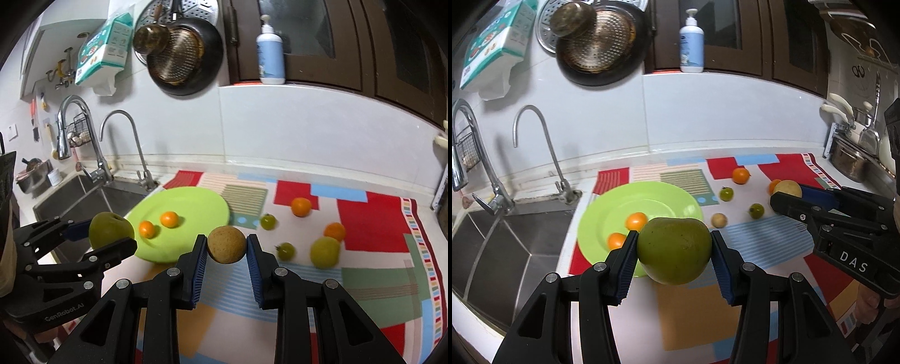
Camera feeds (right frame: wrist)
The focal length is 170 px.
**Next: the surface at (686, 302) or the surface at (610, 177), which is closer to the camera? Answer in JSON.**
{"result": "surface at (686, 302)"}

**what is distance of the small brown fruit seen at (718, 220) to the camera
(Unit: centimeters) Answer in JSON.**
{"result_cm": 27.6}

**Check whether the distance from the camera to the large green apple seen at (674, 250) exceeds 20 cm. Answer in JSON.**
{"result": false}

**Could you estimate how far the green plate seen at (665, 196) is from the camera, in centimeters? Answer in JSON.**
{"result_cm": 34.5}

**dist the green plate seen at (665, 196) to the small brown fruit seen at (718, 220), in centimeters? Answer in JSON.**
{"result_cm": 12.1}

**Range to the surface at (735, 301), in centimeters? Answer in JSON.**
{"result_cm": 6.2}

